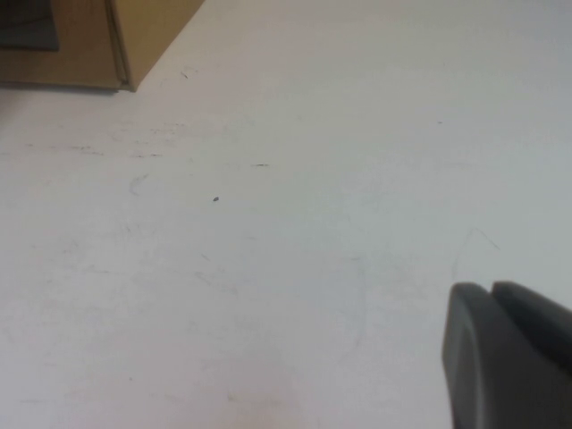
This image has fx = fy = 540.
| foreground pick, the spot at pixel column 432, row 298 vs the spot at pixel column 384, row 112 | The spot at pixel column 432, row 298. |
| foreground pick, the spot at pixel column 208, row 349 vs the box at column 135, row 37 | The spot at pixel column 208, row 349. |
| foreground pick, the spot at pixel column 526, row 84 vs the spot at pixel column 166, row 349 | The spot at pixel column 166, row 349. |
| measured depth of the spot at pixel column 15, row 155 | 39.6cm. |
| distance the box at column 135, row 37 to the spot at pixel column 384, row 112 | 21.2cm. |
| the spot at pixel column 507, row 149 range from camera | 38.4cm. |
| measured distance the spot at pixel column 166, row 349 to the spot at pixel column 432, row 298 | 13.7cm. |
